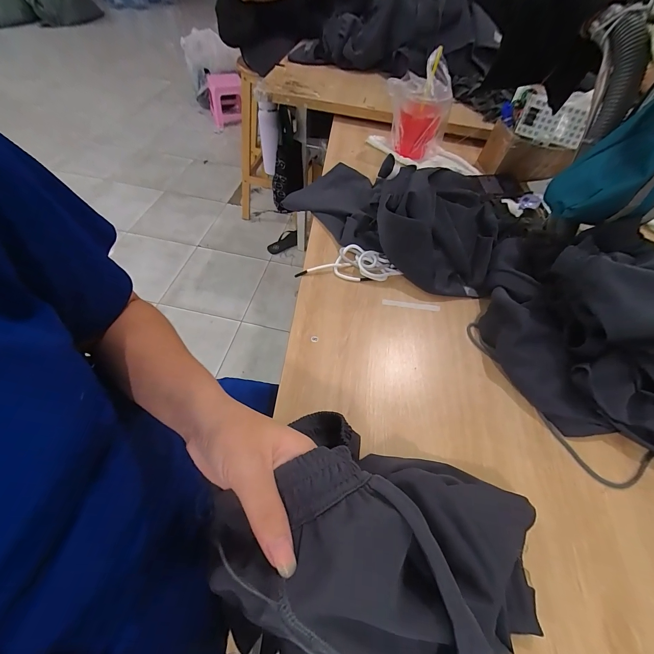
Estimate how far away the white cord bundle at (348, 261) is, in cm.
54.2
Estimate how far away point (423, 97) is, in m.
0.669
